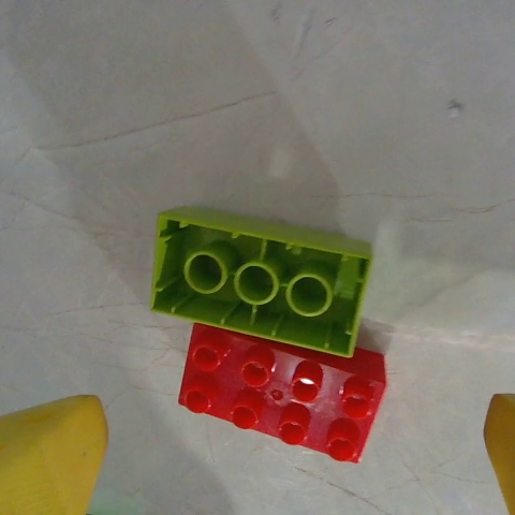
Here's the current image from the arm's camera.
To be level with the green lego, the gripper must still advance 2 inches.
Along the camera's viewing axis, the glossy red four-stud plastic brick is 5 inches out.
